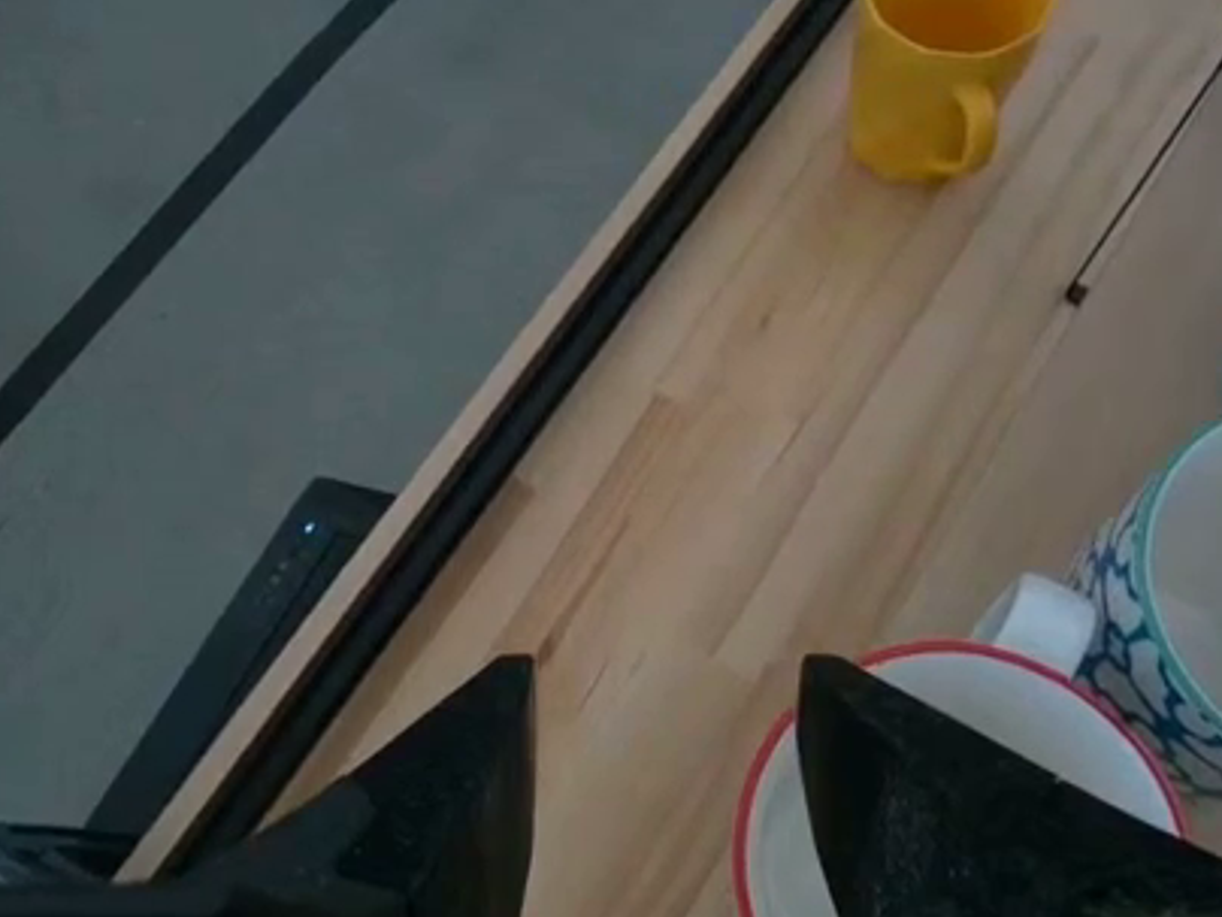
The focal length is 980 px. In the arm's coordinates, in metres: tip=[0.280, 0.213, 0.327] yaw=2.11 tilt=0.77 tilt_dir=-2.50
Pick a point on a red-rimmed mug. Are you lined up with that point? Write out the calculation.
Red-rimmed mug: pixel (784, 864)
Where the gripper would land if it went straight down: (702, 904)
Offset right in the picture: about 0.016 m
Offset up in the picture: about -0.008 m, after correcting for the viewing angle (in raw pixels, the point is above the landing spot)
Picture right, in the arm's axes = (cos(yaw), sin(yaw)) = (cos(2.11), sin(2.11)) = (-0.513, 0.858)
Picture up, in the arm's axes = (-sin(yaw), cos(yaw)) = (-0.858, -0.513)
Move = offset right * picture right + offset up * picture up = 0.016 * (-0.513, 0.858) + (-0.008) * (-0.858, -0.513) = (-0.001, 0.018) m
Goal = tip + move = (0.280, 0.213) + (-0.001, 0.018) = (0.279, 0.231) m
Length of the move = sqrt((-0.001)^2 + 0.018^2) = 0.018 m
Lined up (within 0.02 m)? 0.018 < 0.02, so yes
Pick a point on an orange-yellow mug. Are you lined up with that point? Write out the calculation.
Orange-yellow mug: pixel (945, 59)
Where the gripper would land if it went straight down: (702, 904)
Offset right in the picture: about 0.122 m
Offset up in the picture: about 0.340 m
Picture right, in the arm's axes = (cos(yaw), sin(yaw)) = (cos(2.11), sin(2.11)) = (-0.513, 0.858)
Picture up, in the arm's axes = (-sin(yaw), cos(yaw)) = (-0.858, -0.513)
Move = offset right * picture right + offset up * picture up = 0.122 * (-0.513, 0.858) + 0.340 * (-0.858, -0.513) = (-0.354, -0.070) m
Goal = tip + move = (0.280, 0.213) + (-0.354, -0.070) = (-0.074, 0.143) m
Length of the move = sqrt((-0.354)^2 + (-0.070)^2) = 0.361 m
Lined up (within 0.02 m)? 0.361 >= 0.02, so no
